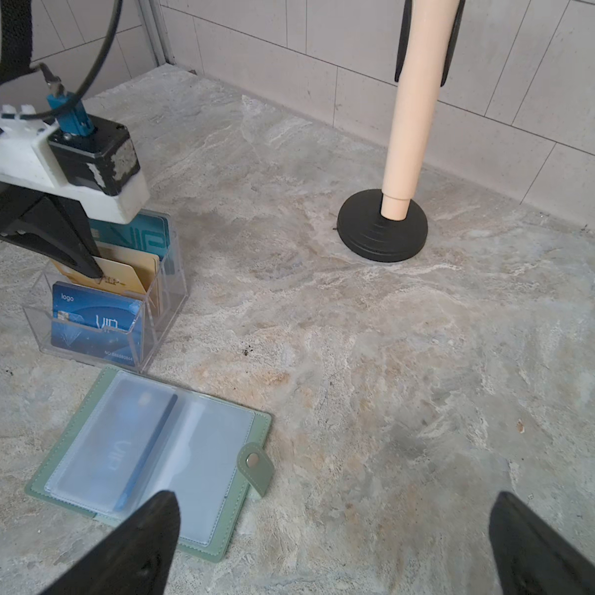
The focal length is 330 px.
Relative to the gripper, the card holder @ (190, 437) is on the left.
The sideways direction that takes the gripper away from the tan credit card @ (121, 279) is right.
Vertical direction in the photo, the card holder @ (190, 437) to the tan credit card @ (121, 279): up.
